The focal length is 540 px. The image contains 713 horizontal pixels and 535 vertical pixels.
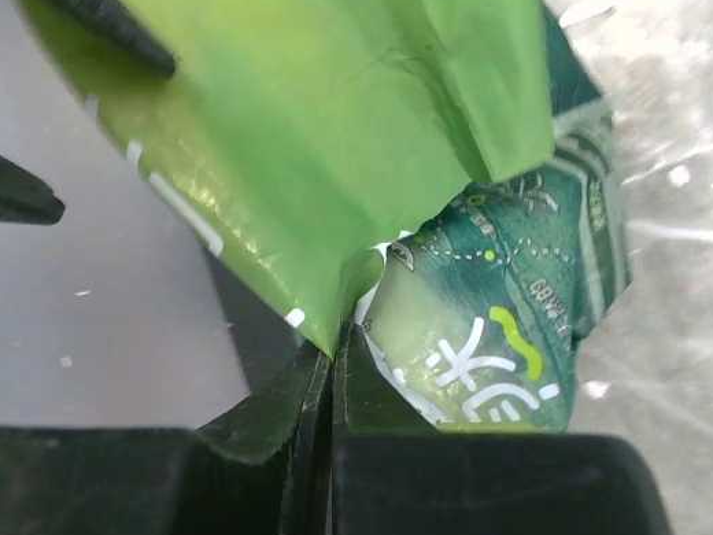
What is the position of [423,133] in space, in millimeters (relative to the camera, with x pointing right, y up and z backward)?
(18, 35, -143)

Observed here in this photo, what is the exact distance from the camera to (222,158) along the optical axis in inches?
4.72

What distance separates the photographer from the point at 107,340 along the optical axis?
0.36m

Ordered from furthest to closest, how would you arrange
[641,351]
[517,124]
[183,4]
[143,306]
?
[143,306]
[641,351]
[517,124]
[183,4]

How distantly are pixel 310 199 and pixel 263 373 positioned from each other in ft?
0.70

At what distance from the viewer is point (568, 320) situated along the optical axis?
158 mm

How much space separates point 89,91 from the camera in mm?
114

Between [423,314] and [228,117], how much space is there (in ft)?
0.25

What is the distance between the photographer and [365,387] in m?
0.10

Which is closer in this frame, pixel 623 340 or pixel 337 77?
pixel 337 77

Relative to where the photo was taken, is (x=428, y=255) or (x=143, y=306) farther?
(x=143, y=306)

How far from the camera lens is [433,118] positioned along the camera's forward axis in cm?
14.3

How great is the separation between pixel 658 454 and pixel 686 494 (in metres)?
0.02

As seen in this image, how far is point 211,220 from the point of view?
0.12 meters

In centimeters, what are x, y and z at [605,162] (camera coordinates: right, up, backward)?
(8.2, 3.5, -17.7)

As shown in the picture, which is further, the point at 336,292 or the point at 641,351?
the point at 641,351

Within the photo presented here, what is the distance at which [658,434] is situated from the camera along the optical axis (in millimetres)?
254

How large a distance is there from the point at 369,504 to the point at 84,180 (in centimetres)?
37.6

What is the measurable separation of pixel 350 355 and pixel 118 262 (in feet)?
0.93

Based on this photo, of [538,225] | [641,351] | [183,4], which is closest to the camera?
[183,4]

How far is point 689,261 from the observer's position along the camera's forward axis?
0.24m

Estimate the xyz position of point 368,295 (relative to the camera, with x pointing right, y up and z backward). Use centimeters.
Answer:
(0.3, -0.7, -14.4)

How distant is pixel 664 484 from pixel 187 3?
0.925 feet
